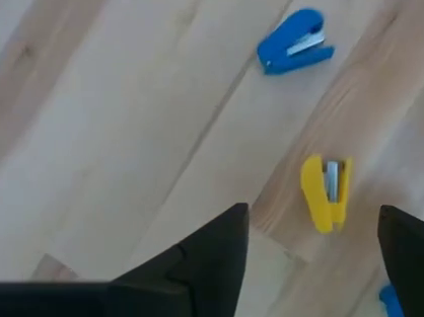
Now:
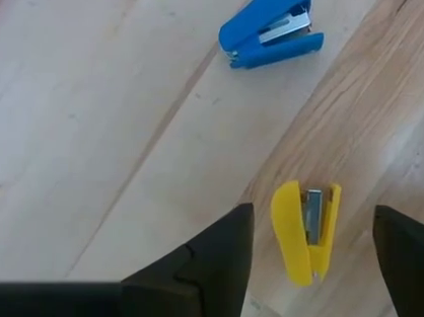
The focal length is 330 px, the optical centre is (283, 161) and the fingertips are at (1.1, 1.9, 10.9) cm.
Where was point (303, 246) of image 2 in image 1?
[325, 204]
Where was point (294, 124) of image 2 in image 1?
[313, 114]
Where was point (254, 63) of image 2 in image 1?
[282, 70]
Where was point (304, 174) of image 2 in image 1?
[324, 151]
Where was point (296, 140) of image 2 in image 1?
[316, 126]
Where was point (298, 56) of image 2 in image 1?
[315, 63]
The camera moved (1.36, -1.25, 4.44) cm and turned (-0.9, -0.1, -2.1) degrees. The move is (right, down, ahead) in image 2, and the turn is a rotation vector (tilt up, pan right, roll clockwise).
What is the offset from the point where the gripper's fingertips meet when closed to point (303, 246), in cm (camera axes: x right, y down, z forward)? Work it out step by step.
Match in image 1: (325, 204)
Lens distortion: small
Without the rotation = (325, 204) rotated by (0.9, 0.1, 2.1) degrees = (324, 200)
Disparity in y = 200 - 246 = -46 px
Pixels from centre = 200 - 161 = 39 px
Depth = (focal length * move down - pixels from centre * move ahead) / disparity = (330 * (-1.25) - 39 * 4.44) / (-46) = (-412.5 - 173.16) / (-46) = -585.66 / (-46) = 12.7 cm
Right of the camera = (x - centre x) * depth / focal length = (303 - 283) * 12.7 / 330 = 0.8 cm
Down from the camera = (y - centre y) * depth / focal length = (246 - 161) * 12.7 / 330 = 3.3 cm
From the fingertips = (right, down, depth) - fingertips = (0.8, 3.3, 12.7) - (1.1, 1.9, 10.9) = (-0.3, 1.4, 1.8) cm
If I closed now, would that point be between the fingertips? no
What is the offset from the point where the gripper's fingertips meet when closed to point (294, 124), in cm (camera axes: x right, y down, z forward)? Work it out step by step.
Match in image 1: (313, 114)
Lens distortion: small
Without the rotation = (313, 114) rotated by (0.9, 0.1, 2.1) degrees = (315, 110)
Disparity in x = 315 - 294 = 21 px
Pixels from centre = 315 - 283 = 32 px
Depth = (focal length * move right - pixels from centre * move ahead) / disparity = (330 * 1.36 - 32 * 4.44) / 21 = (448.8 - 142.08) / 21 = 306.72 / 21 = 14.6 cm
Right of the camera = (x - centre x) * depth / focal length = (294 - 283) * 14.6 / 330 = 0.5 cm
Down from the camera = (y - centre y) * depth / focal length = (124 - 161) * 14.6 / 330 = -1.6 cm
From the fingertips = (right, down, depth) - fingertips = (0.5, -1.6, 14.6) - (1.1, 1.9, 10.9) = (-0.6, -3.5, 3.7) cm
If I closed now, would that point be between the fingertips? no
